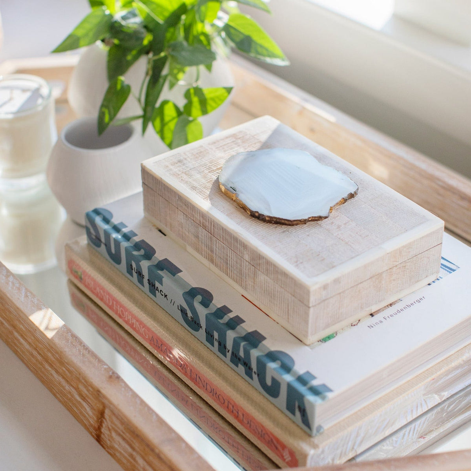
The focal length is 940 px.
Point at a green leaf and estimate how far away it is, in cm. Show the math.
Location: (153, 89)
Edges: (143, 132), (163, 55)
Size in the image = √((163 − 143)² + (132 − 55)²) = 80 px
Physical size ≈ 6.5 cm
Distance from the camera = focal length × physical size / size in the image = 940 × 6.5 / 80 = 76.4 cm
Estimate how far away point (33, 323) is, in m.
0.622
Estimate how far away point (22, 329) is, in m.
0.643
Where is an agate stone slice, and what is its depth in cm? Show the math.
Location: (284, 186)
Edges: (219, 176), (355, 195)
Size in the image = √((355 − 219)² + (195 − 176)²) = 137 px
Physical size ≈ 9.2 cm
Distance from the camera = focal length × physical size / size in the image = 940 × 9.2 / 137 = 63.1 cm
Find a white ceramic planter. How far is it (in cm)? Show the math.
Location: (97, 86)
Edges: (70, 82), (228, 99)
Size in the image = √((228 − 70)² + (99 − 82)²) = 159 px
Physical size ≈ 14.2 cm
Distance from the camera = focal length × physical size / size in the image = 940 × 14.2 / 159 = 83.9 cm
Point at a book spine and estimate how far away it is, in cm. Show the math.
Location: (208, 319)
Edges: (87, 216), (315, 423)
Size in the image = √((315 − 87)² + (423 − 216)²) = 308 px
Physical size ≈ 20.2 cm
Distance from the camera = focal length × physical size / size in the image = 940 × 20.2 / 308 = 61.6 cm
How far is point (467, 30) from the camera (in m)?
0.864
